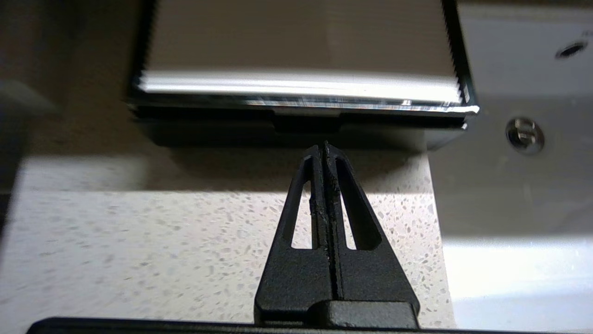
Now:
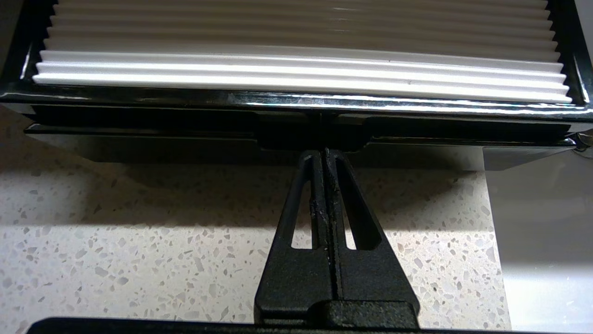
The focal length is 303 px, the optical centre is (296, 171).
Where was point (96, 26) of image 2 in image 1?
[174, 56]
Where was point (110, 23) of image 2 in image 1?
[182, 55]
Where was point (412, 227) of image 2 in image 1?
[376, 190]
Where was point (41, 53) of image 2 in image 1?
[142, 71]
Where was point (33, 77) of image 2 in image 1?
[141, 87]
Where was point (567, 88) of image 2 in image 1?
[460, 92]
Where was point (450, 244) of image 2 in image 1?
[402, 202]
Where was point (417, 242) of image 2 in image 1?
[379, 201]
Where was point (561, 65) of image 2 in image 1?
[457, 78]
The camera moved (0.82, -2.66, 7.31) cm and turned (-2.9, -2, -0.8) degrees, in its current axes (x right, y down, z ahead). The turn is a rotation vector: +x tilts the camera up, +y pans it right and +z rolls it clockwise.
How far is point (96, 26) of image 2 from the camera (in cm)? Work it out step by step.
Match in image 1: (174, 56)
Lens distortion: small
Corrected for the turn = (174, 56) rotated by (2.9, 2, 0.8) degrees = (185, 38)
Disparity in x = 185 − 96 = 89 px
Pixels from centre = 185 − 296 = -111 px
Depth = (focal length × move right − pixels from centre × move ahead) ÷ disparity = (303 × 0.82 − (-111) × 7.31) ÷ 89 = (248.46 − (-811.41)) ÷ 89 = 1059.87 ÷ 89 = 11.9 cm
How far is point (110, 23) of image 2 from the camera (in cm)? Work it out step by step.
Match in image 1: (182, 55)
Lens distortion: small
Corrected for the turn = (182, 55) rotated by (2.9, 2, 0.8) degrees = (193, 37)
Disparity in x = 193 − 110 = 83 px
Pixels from centre = 193 − 296 = -103 px
Depth = (focal length × move right − pixels from centre × move ahead) ÷ disparity = (303 × 0.82 − (-103) × 7.31) ÷ 83 = (248.46 − (-752.93)) ÷ 83 = 1001.39 ÷ 83 = 12.1 cm
